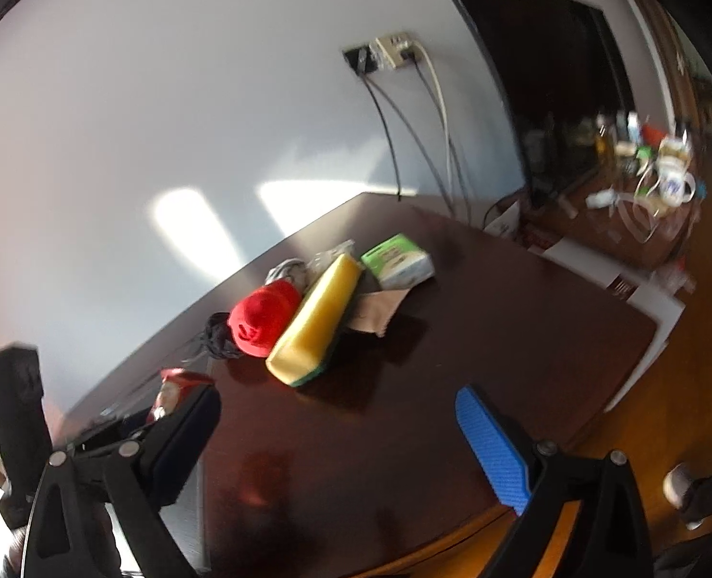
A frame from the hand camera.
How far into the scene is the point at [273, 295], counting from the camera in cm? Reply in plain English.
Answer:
Its depth is about 26.9 centimeters.
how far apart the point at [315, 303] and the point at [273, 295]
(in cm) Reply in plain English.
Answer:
My estimate is 6.9 centimeters.
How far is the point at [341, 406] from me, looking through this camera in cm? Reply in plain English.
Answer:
That's 20.1 centimeters.
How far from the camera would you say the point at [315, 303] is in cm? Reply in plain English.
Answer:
About 21.9 centimeters from the camera.
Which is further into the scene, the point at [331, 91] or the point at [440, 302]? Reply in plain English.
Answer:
That's the point at [331, 91].
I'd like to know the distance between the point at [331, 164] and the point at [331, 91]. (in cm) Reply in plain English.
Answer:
My estimate is 16.7 centimeters.
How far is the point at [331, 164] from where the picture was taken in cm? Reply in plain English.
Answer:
The point at [331, 164] sits about 58.4 centimeters away.
